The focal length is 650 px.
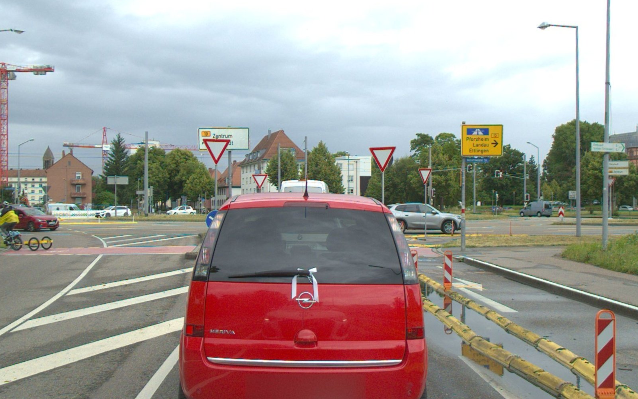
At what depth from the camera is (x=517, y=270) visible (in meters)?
15.5

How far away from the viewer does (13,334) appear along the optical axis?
814 cm

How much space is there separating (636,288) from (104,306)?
9332mm

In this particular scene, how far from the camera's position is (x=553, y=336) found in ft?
26.4

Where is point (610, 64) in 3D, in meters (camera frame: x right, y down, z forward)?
(8.38, -3.71, 18.72)

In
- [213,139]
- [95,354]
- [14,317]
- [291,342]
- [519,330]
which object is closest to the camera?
[291,342]

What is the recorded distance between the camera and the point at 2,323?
29.6ft

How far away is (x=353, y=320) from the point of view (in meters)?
3.90

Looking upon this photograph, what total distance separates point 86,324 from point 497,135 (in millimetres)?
18065

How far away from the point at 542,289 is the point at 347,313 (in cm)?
1010

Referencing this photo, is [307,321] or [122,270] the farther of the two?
[122,270]

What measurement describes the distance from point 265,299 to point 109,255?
19029 millimetres

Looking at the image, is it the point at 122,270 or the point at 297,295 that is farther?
the point at 122,270

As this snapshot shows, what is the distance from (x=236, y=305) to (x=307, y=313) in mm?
433

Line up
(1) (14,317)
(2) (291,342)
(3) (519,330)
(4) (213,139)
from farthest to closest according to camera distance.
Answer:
1. (4) (213,139)
2. (1) (14,317)
3. (3) (519,330)
4. (2) (291,342)

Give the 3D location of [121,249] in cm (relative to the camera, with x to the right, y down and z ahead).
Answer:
(-770, 184, 2514)

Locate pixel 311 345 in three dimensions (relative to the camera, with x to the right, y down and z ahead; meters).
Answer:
(-0.04, 0.84, 3.89)

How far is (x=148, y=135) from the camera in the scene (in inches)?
2681

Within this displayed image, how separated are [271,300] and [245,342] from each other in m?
0.29

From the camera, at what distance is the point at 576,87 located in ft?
100

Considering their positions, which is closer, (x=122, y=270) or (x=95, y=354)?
(x=95, y=354)

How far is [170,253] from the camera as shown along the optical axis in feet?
72.0

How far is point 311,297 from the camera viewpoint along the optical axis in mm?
3909
